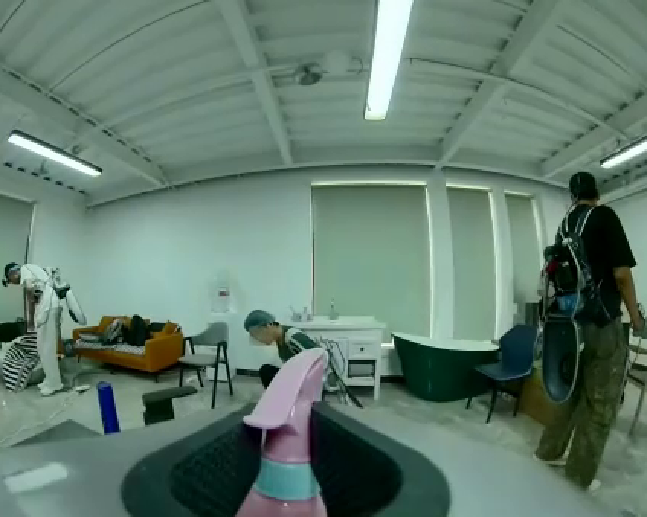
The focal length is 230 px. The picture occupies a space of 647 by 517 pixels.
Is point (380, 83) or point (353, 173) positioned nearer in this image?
point (380, 83)

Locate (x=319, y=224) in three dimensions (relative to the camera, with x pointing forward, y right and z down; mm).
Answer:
(3124, -47, -453)

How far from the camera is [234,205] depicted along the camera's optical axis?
310.4 centimetres

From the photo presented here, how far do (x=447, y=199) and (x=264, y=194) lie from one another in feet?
8.227

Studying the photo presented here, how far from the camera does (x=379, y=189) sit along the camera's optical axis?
3.207 metres

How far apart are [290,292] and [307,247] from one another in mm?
624

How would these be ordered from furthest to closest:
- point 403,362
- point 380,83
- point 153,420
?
point 403,362 > point 380,83 > point 153,420

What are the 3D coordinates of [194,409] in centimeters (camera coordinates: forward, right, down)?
(170.3, -121.1, 145.2)

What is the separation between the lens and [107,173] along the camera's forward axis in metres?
2.562

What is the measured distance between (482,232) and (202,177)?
4077 millimetres

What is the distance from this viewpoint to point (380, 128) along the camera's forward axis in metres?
2.595

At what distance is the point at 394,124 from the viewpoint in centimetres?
251.6

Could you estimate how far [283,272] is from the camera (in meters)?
2.992

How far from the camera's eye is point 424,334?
2984 millimetres

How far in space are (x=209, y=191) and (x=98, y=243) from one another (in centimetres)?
246.0

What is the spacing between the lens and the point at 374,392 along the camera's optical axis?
227.5cm

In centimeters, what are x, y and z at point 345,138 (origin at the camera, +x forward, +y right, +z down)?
(276.9, 30.1, -148.9)

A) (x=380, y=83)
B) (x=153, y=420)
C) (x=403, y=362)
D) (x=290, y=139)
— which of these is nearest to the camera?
(x=153, y=420)

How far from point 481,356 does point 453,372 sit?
35.6 centimetres

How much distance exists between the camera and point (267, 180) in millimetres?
3150

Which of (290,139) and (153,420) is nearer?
(153,420)

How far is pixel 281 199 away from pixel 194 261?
1538 millimetres

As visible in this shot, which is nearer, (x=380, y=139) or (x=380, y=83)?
(x=380, y=83)
